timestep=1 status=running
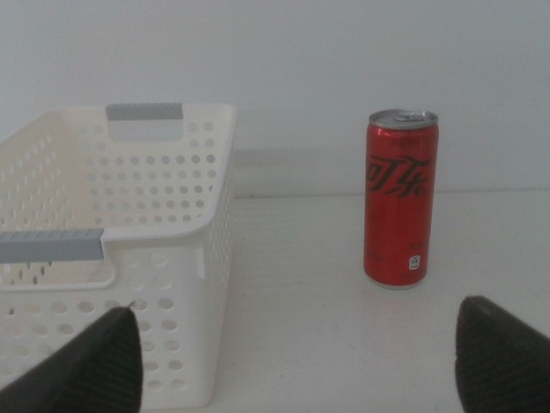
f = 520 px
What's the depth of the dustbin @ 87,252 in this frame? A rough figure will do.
0.27 meters
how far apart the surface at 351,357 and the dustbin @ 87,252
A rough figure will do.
0.21 meters
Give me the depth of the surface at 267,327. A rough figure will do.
0.42 meters
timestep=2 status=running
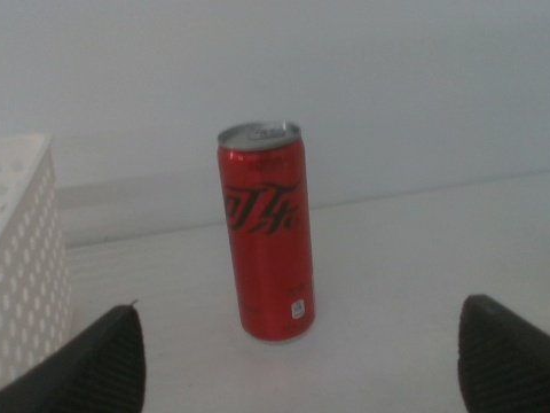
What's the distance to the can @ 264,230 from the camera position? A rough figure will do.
0.32 meters
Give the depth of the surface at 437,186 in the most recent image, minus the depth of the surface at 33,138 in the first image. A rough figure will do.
0.14 meters
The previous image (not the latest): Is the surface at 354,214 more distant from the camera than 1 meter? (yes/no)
No
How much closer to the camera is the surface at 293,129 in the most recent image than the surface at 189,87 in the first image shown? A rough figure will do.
0.27 meters
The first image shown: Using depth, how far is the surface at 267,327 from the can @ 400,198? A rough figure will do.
0.15 meters
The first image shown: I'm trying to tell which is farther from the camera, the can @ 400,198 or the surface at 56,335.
The can @ 400,198
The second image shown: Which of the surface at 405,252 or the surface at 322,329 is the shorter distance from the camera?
The surface at 322,329
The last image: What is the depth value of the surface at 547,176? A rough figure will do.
0.59 meters
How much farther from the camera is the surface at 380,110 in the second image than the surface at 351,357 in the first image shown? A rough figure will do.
0.16 meters
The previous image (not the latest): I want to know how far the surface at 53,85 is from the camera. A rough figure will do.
0.59 meters
